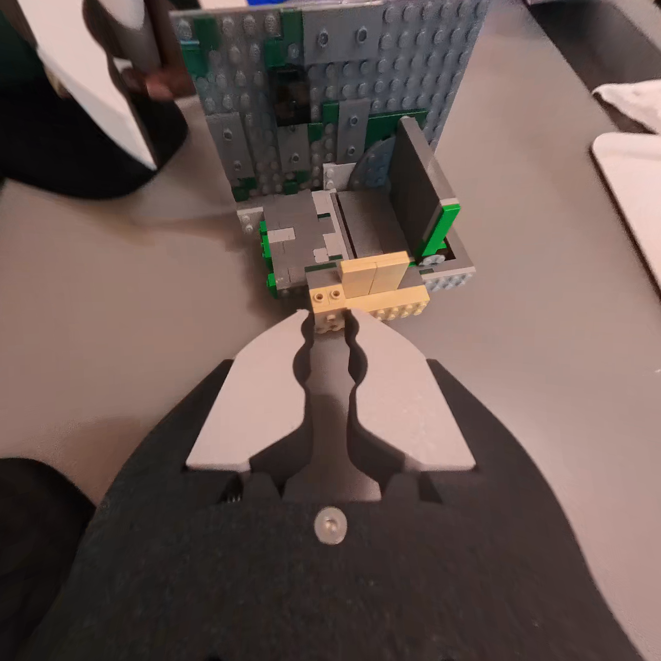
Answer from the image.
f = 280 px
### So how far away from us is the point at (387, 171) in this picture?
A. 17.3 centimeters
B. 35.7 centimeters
A

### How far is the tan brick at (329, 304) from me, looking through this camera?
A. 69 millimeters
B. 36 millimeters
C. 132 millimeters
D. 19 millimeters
C

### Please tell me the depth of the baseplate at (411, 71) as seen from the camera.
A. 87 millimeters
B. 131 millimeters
B

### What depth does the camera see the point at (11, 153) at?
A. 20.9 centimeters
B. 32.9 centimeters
A

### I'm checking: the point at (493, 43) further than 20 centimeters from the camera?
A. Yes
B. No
A

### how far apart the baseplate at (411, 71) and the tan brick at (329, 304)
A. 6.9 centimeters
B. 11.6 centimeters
B

